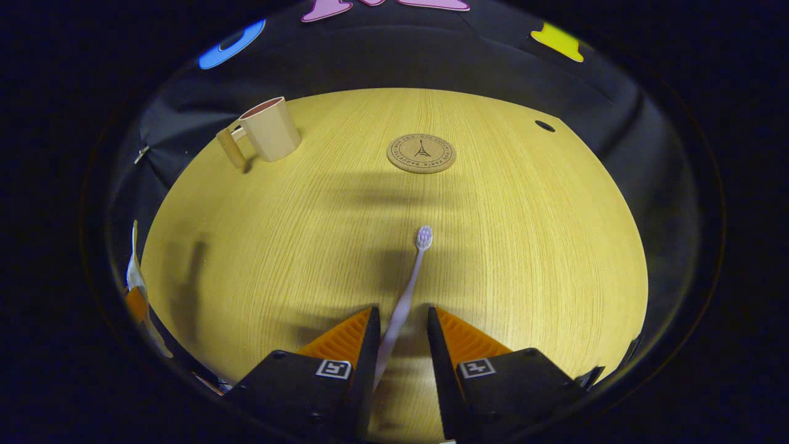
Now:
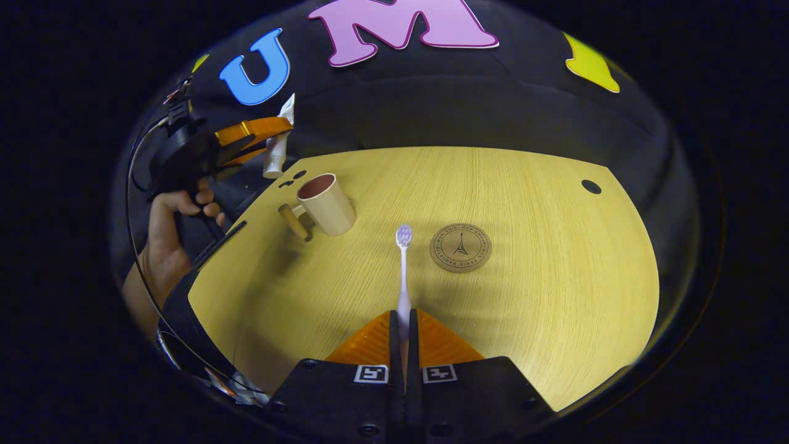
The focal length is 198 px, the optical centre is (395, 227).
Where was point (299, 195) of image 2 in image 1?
[245, 117]
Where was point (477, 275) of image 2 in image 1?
[445, 182]
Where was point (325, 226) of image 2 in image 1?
[266, 151]
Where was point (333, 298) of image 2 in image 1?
[274, 218]
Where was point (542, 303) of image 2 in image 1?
[525, 205]
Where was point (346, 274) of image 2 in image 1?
[290, 190]
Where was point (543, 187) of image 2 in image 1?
[499, 118]
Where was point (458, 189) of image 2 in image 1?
[412, 113]
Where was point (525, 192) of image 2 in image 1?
[481, 119]
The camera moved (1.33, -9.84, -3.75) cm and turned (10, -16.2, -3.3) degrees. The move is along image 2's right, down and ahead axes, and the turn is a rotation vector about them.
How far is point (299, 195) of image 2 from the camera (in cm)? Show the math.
Same point in image 1: (245, 117)
Lens distortion: too large to triangulate
Depth by eye ≈ 31.5 cm
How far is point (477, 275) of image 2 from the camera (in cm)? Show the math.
Same point in image 1: (445, 182)
Lens distortion: too large to triangulate
Depth by eye ≈ 24.0 cm
